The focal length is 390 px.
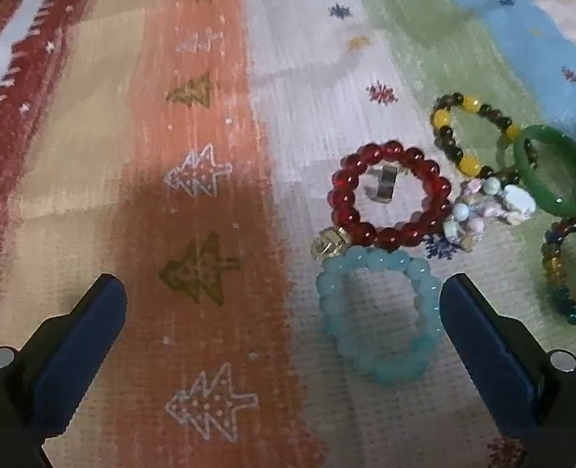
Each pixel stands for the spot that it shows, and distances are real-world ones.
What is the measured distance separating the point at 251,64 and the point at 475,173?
0.591ft

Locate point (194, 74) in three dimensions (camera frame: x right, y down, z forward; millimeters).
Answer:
(-72, -120, 272)

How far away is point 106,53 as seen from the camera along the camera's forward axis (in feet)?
0.977

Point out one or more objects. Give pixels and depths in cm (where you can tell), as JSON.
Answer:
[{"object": "small silver ring", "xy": [381, 186]}, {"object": "pale flower-bead bracelet", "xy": [492, 205]}, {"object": "yellow-and-brown bead bracelet", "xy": [473, 132]}, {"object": "green bangle", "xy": [553, 167]}, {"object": "light blue bead bracelet", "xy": [379, 314]}, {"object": "striped cloth", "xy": [213, 107], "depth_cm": 25.5}]

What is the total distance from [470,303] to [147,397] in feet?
0.481

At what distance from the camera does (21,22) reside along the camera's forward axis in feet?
1.135

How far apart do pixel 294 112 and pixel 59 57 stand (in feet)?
0.825

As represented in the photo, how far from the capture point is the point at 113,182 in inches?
9.03

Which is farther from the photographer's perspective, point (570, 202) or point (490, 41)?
point (490, 41)

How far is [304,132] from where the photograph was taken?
0.241 meters

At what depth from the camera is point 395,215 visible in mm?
212

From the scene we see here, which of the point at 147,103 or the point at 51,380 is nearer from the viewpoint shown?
the point at 51,380

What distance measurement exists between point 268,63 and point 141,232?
15.9cm

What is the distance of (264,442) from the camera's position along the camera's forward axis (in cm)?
15.5

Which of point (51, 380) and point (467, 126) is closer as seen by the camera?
point (51, 380)

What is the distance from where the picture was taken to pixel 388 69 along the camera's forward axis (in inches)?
10.61

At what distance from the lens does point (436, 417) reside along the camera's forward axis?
0.516 feet

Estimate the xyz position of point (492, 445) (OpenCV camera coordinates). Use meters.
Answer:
(0.095, 0.105, 0.147)
